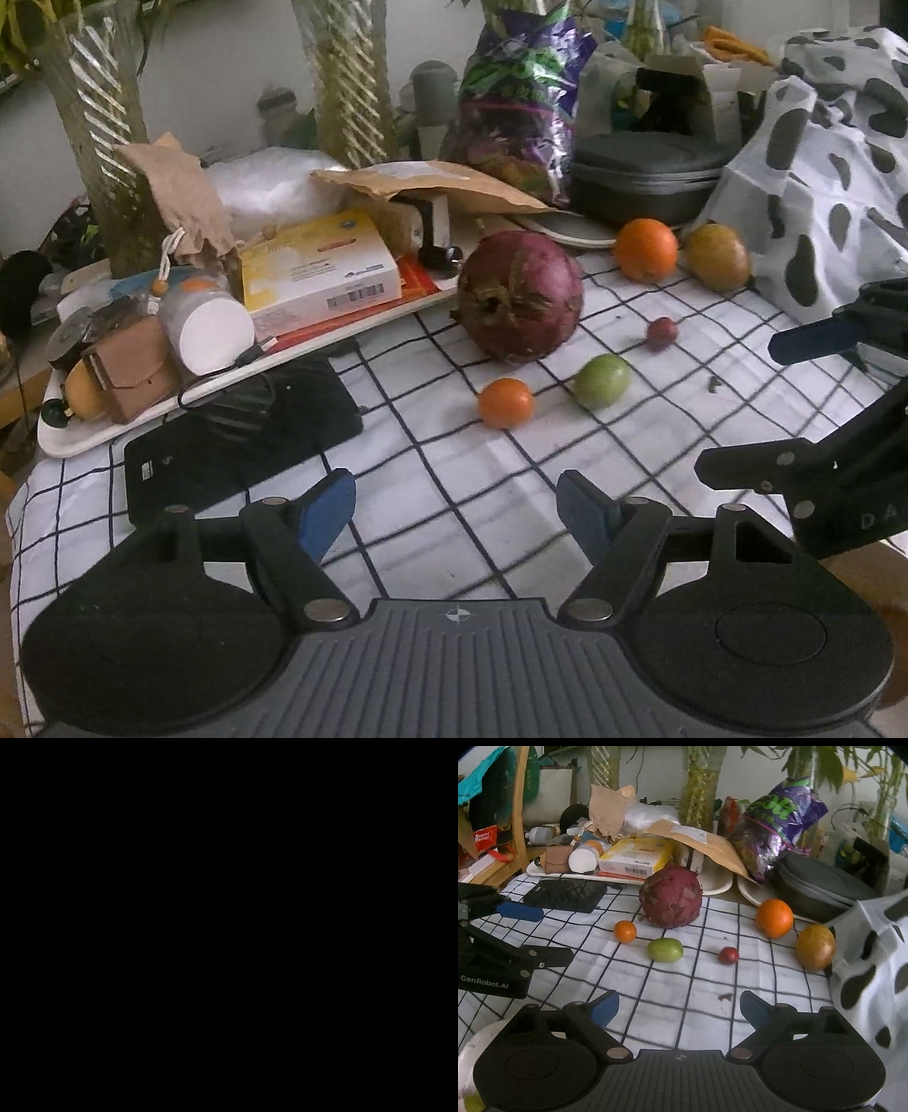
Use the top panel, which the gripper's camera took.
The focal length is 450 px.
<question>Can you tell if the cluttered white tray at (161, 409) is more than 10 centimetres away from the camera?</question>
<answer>yes</answer>
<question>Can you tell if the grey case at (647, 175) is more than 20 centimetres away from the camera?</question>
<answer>yes</answer>
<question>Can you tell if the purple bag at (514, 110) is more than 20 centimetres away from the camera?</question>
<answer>yes</answer>
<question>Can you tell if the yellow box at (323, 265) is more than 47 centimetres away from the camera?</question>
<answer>no</answer>
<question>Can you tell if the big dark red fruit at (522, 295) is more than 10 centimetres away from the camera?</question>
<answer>yes</answer>
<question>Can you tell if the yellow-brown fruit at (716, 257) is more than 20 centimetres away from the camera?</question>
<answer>yes</answer>
